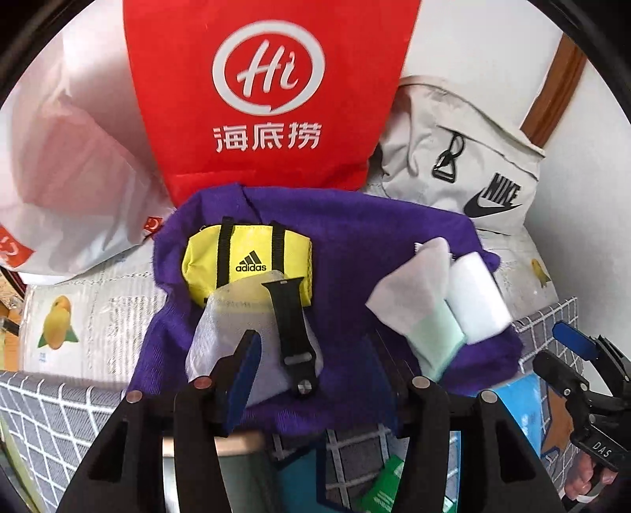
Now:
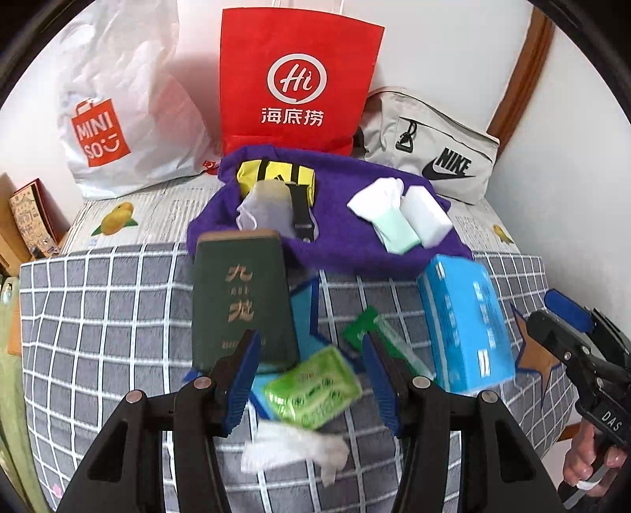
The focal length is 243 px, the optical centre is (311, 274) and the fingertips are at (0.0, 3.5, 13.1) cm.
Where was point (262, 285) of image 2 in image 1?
out of view
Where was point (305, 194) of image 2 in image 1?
[296, 290]
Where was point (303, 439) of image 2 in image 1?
out of view
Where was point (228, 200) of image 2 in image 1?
[175, 324]
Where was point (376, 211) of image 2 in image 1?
[411, 317]
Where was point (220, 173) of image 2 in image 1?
[157, 266]
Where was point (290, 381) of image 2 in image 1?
out of view
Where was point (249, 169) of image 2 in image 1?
[201, 249]
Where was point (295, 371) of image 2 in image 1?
out of view
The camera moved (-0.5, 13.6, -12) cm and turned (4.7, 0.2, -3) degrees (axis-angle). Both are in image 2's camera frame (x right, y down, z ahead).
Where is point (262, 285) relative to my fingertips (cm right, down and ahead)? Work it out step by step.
In image 1: out of view, so can't triangulate
Depth by eye ≈ 18.6 cm
Right of the camera = (x - centre x) · depth / focal length = (262 - 311) · 18.6 / 243 = -3.8 cm
Down from the camera = (y - centre y) · depth / focal length = (285 - 274) · 18.6 / 243 = 0.8 cm
From the fingertips = (right, down, depth) - fingertips = (-3.8, 0.8, 18.6) - (0.0, 3.5, 13.1) = (-3.8, -2.7, 5.5) cm
Would the fingertips close on that exact spot? no
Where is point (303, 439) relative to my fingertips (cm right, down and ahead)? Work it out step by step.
In image 1: out of view, so can't triangulate
Depth by eye ≈ 15.4 cm
Right of the camera ≈ -0.6 cm
Down from the camera ≈ 12.6 cm
From the fingertips = (right, down, depth) - fingertips = (-0.6, 12.6, 15.4) - (0.0, 3.5, 13.1) = (-0.6, 9.1, 2.3) cm
Would the fingertips close on that exact spot? no
